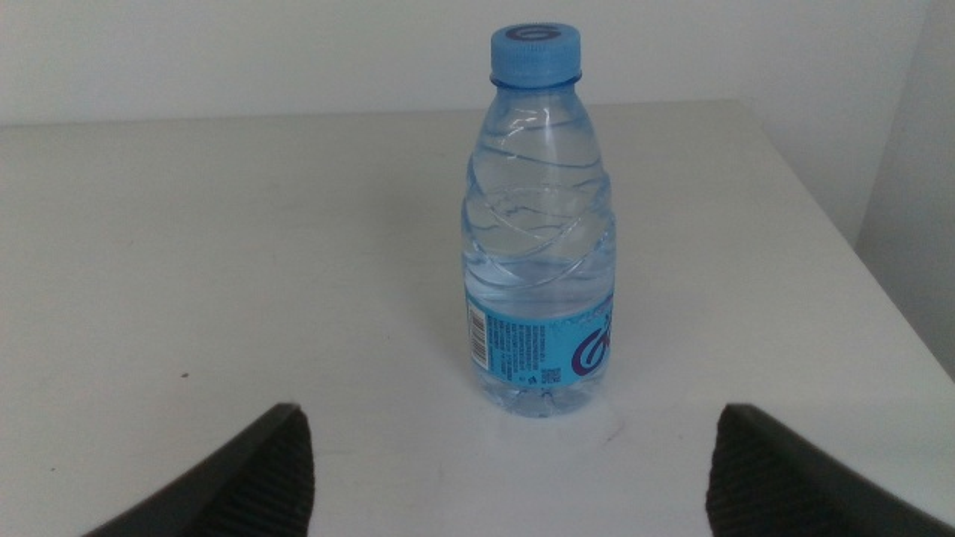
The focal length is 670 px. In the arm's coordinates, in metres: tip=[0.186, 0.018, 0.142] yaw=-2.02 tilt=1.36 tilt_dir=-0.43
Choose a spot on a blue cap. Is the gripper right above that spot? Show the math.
Blue cap: at (534, 49)
Going straight down, the gripper lands: below the image
Gap right in the image ~ 0.012 m
Gap up in the image ~ 0.143 m
Image right, in the arm's axes = (cos(yaw), sin(yaw)) = (cos(-2.02), sin(-2.02)) = (-0.434, -0.901)
Image up, in the arm's axes = (-sin(yaw), cos(yaw)) = (0.901, -0.434)
Move = gap right * image right + gap up * image up = 0.012 * (-0.434, -0.901) + 0.143 * (0.901, -0.434) = (0.124, -0.073) m
Goal = tip + move = (0.186, 0.018) + (0.124, -0.073) = (0.310, -0.055) m
Distance to move = sqrt(0.124**2 + (-0.073)**2) = 0.144 m
Lined up (within 0.02 m)? 0.144 >= 0.02, so no
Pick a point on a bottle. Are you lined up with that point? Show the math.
Bottle: at (539, 228)
Going straight down, the gripper lands: below the image
Gap right in the image ~ 0.013 m
Gap up in the image ~ 0.137 m
Image right, in the arm's axes = (cos(yaw), sin(yaw)) = (cos(-2.02), sin(-2.02)) = (-0.434, -0.901)
Image up, in the arm's axes = (-sin(yaw), cos(yaw)) = (0.901, -0.434)
Move = gap right * image right + gap up * image up = 0.013 * (-0.434, -0.901) + 0.137 * (0.901, -0.434) = (0.118, -0.071) m
Goal = tip + move = (0.186, 0.018) + (0.118, -0.071) = (0.304, -0.053) m
Distance to move = sqrt(0.118**2 + (-0.071)**2) = 0.138 m
Lined up (within 0.02 m)? 0.138 >= 0.02, so no
